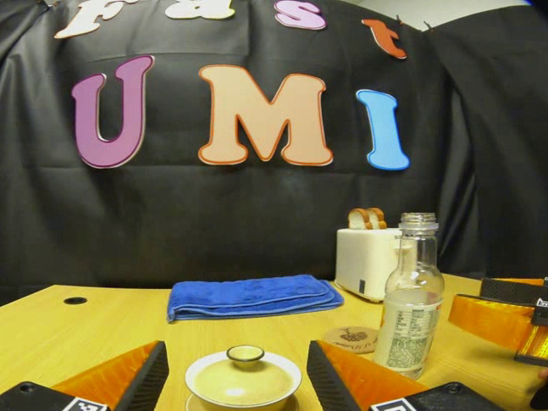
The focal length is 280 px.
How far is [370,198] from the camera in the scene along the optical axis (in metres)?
0.72

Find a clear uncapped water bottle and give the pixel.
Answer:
[412, 304]

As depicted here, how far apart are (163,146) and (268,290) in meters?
0.45

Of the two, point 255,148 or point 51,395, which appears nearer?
point 51,395

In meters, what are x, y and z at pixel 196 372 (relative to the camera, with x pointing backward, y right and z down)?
(-0.157, -0.053, 0.138)

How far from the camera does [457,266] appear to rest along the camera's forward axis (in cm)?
65.4

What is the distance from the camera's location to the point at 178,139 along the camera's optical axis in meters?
0.61

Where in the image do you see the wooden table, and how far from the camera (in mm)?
[105,325], 335 mm

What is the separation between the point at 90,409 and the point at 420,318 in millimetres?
234

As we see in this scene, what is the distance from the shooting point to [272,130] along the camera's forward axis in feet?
2.16

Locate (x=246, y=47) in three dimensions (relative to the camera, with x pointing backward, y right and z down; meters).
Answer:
(-0.679, -0.063, -0.539)

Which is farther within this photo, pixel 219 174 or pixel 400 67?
pixel 400 67

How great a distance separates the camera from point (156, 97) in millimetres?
596

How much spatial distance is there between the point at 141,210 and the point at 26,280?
407 millimetres

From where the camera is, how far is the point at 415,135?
2.417 feet

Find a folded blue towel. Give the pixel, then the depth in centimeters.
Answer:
(251, 296), 51.3 centimeters

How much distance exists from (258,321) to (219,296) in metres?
0.13

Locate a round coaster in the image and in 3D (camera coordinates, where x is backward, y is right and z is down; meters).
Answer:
(351,338), at (-0.315, 0.112, 0.198)

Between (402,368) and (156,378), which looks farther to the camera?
(402,368)

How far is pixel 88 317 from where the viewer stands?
356 millimetres

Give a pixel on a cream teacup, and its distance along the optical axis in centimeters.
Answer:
(242, 391), 13.7 centimeters

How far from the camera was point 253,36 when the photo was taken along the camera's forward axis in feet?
2.27
